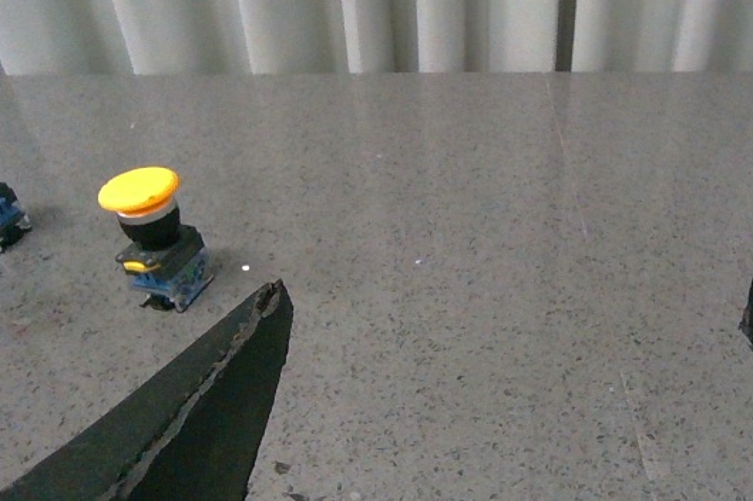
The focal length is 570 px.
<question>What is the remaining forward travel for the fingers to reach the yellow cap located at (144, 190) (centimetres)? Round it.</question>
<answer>approx. 17cm</answer>
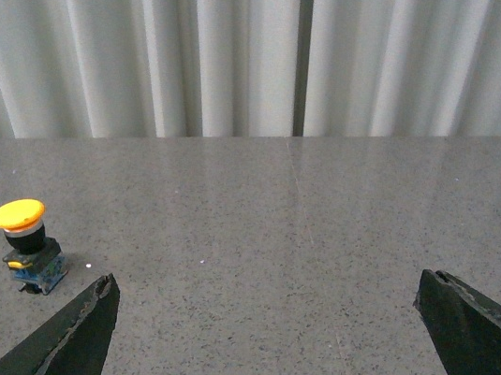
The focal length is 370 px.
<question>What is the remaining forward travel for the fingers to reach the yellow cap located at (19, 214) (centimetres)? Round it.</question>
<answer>approx. 17cm</answer>
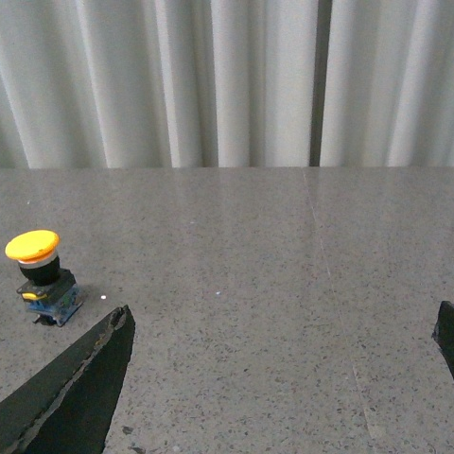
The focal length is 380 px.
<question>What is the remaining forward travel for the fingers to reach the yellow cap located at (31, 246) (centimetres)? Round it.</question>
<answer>approx. 17cm</answer>
